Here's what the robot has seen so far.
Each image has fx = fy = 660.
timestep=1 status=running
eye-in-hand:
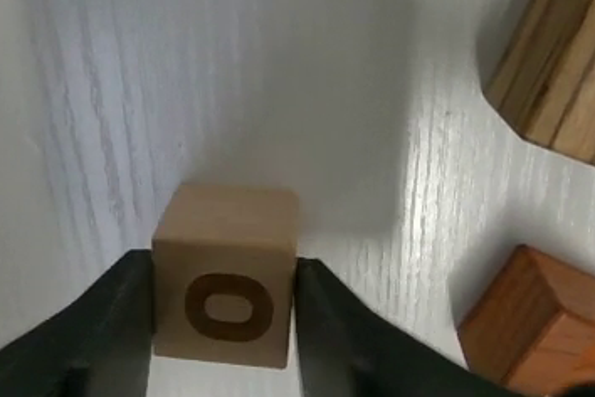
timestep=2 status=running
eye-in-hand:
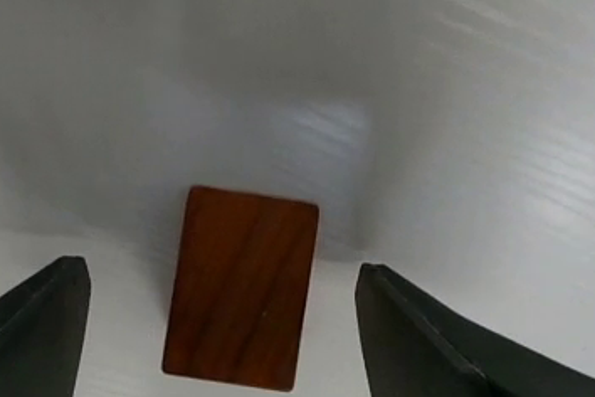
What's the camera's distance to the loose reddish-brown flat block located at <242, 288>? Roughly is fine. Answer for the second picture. 0.15 m.
